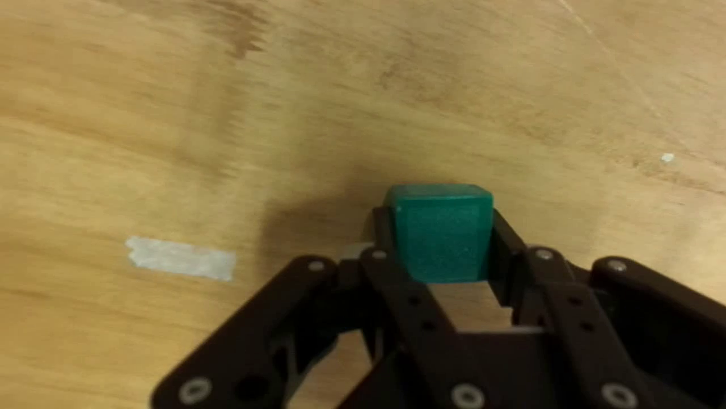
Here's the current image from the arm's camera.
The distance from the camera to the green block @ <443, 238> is 0.147 metres.
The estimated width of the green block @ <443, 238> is 0.035 metres.
